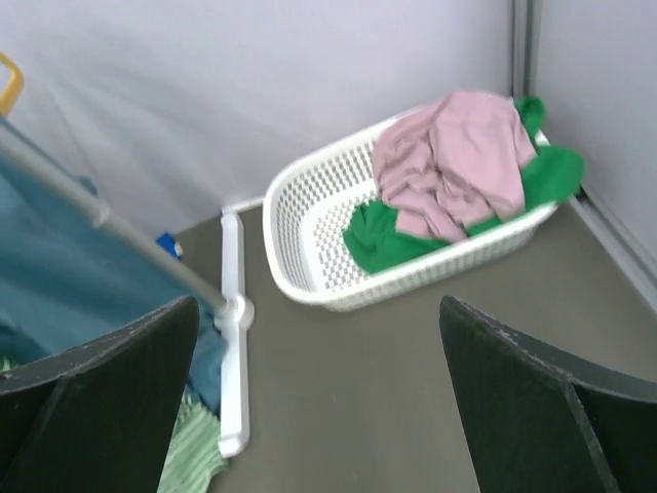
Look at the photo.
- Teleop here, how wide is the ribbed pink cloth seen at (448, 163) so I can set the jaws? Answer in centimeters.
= 18.8
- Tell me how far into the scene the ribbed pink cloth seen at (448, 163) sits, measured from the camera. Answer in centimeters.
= 49.0
